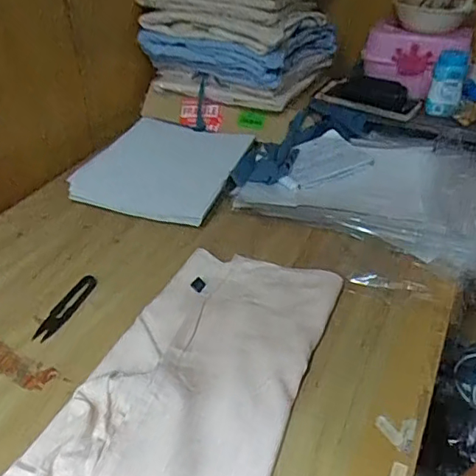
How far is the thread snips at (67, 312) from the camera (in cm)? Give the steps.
Edge pixels: (94, 276), (34, 340)
True size: about 9.9 cm
Size in pixels = sqrt((94 - 34)^2 + (340 - 276)^2) = 88 px
Focal length: about 510 px
Depth = focal length * true size / size in pixels = 510 * 9.9 / 88 = 57.4 cm
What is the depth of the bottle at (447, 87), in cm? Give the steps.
Edge pixels: (456, 50), (439, 117)
True size: about 11.0 cm
Size in pixels = sqrt((456 - 439)^2 + (117 - 50)^2) = 69 px
Depth = focal length * true size / size in pixels = 510 * 11.0 / 69 = 81.3 cm
